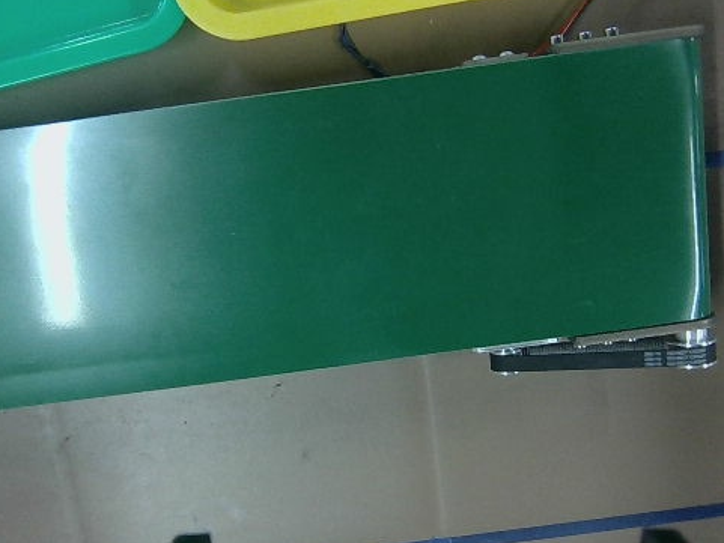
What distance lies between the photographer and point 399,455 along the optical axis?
1.535ft

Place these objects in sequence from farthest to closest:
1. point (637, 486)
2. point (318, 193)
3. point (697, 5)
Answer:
point (637, 486)
point (697, 5)
point (318, 193)

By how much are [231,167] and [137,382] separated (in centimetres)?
12.9

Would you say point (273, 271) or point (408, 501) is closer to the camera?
point (273, 271)

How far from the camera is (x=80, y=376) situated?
38.2 cm

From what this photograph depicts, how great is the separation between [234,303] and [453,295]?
0.119 meters

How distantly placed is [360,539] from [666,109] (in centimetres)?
33.5

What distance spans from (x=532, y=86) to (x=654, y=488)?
29.4cm

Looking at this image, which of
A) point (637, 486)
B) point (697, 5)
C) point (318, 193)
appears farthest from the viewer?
point (637, 486)

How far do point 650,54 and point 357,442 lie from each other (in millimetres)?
294

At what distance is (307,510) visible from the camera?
18.70 inches

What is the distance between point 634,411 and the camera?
1.518 ft

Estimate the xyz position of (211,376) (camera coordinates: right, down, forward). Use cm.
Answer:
(-8.3, 5.8, 38.2)

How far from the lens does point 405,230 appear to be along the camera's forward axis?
0.369m

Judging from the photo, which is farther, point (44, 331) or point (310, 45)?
point (310, 45)

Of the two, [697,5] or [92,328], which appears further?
[697,5]

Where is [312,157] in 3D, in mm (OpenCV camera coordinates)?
(-26, -59, 363)

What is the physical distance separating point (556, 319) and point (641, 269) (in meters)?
0.053

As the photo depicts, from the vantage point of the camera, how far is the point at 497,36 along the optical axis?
1.387 feet

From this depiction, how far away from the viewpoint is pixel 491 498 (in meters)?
0.473

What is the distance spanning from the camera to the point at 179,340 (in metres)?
0.379

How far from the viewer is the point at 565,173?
36.3cm

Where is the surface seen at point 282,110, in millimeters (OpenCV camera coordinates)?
(-41, -82, 359)
